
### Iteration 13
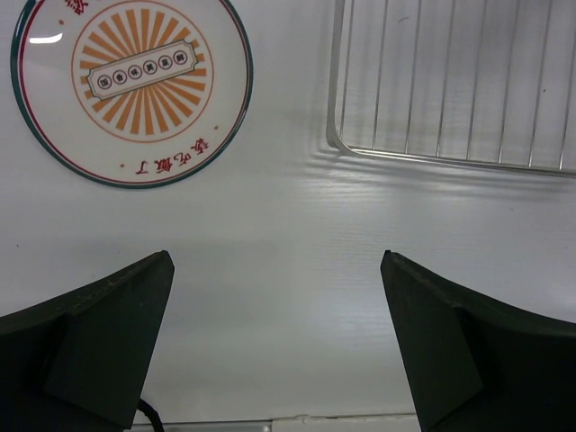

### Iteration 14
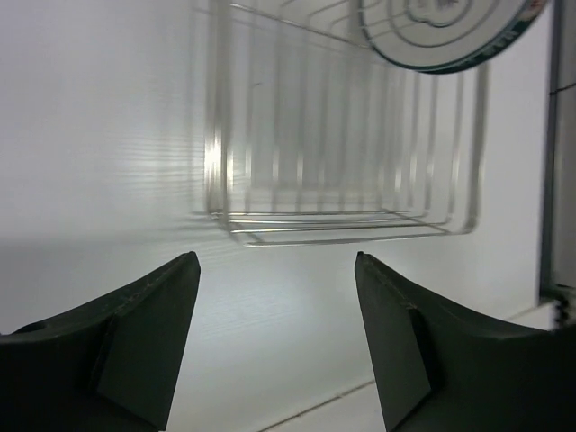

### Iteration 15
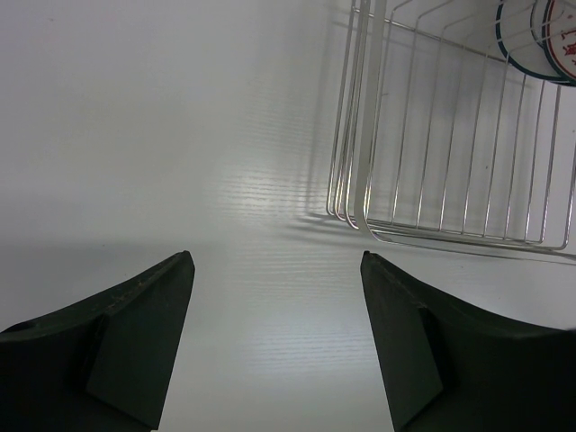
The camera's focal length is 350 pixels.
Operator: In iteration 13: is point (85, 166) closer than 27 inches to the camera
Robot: yes
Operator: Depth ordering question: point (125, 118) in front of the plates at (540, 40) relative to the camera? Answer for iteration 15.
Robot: yes
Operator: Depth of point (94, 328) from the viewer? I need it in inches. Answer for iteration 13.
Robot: about 3.6 inches
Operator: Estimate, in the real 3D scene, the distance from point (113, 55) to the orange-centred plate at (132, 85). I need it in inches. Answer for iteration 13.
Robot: about 1.2 inches
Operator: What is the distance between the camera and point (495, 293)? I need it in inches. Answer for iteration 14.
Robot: about 25.2 inches
